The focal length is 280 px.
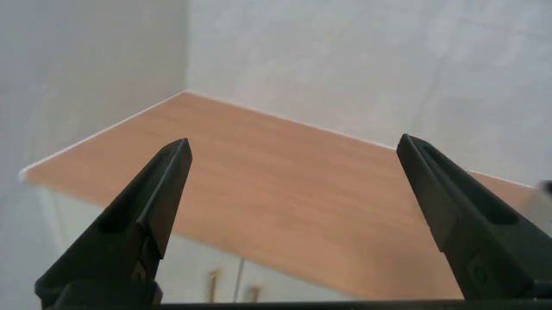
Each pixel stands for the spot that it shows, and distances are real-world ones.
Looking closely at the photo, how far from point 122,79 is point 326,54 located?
546mm

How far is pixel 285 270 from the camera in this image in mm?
412

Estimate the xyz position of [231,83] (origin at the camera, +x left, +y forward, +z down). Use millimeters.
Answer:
(142, 921, -244)

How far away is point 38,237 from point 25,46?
0.38 m

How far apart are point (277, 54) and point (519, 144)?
29.79 inches

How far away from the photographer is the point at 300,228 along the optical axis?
48.5 cm

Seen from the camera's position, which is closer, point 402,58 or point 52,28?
point 52,28

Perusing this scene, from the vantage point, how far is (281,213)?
51.1 cm

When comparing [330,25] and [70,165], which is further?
[330,25]

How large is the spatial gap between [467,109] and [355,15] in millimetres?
415

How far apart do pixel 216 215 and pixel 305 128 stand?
50.5 centimetres

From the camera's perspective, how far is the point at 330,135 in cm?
88.9

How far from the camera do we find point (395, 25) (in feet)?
2.39

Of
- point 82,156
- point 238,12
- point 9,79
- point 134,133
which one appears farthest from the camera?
point 238,12

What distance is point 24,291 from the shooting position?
0.57 m

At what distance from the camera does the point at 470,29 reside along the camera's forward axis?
693 millimetres

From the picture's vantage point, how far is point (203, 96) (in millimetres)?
946

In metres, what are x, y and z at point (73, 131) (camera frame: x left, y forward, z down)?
(0.420, 0.575, -0.055)

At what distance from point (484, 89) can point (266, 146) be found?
0.62 metres

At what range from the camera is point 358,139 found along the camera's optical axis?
2.980 feet

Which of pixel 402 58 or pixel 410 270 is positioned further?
pixel 402 58

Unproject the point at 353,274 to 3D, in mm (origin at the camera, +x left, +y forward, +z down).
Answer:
(-121, 423, 179)

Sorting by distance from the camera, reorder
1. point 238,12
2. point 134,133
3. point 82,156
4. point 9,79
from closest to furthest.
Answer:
point 9,79, point 82,156, point 134,133, point 238,12
